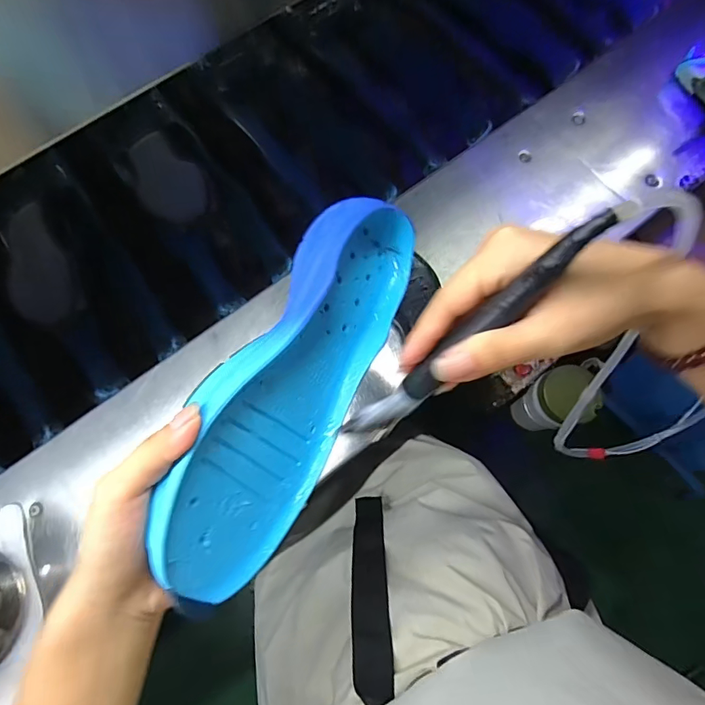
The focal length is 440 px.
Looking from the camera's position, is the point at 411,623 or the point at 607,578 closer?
the point at 411,623

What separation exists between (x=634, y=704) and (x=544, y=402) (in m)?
0.395

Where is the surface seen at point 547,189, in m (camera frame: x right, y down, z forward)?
(0.274, -0.229, 0.624)

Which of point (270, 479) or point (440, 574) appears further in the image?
point (440, 574)

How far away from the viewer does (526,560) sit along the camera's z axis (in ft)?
1.285

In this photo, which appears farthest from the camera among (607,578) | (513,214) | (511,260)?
(607,578)

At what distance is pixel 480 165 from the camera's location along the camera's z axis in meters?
0.630

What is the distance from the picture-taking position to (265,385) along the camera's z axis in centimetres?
27.2

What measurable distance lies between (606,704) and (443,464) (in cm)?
35.5

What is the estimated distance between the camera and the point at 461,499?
1.550ft

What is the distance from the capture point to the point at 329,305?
0.303 m

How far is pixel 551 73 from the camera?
73.4 centimetres

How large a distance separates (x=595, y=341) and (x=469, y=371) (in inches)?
2.22

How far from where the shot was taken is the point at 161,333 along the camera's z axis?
0.617m

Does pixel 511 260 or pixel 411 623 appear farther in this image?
pixel 411 623

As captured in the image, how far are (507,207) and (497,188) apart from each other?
32 mm

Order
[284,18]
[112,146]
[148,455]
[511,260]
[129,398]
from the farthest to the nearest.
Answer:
[284,18] > [112,146] > [129,398] > [148,455] > [511,260]

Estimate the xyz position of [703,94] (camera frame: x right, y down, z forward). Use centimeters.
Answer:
(50.9, -37.4, 64.4)

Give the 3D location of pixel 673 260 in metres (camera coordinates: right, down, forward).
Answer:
(0.142, -0.040, 0.196)

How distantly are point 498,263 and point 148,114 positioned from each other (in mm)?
749

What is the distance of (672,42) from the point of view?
654 millimetres

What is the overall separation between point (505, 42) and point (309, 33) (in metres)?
0.350

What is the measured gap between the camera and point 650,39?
0.660 metres
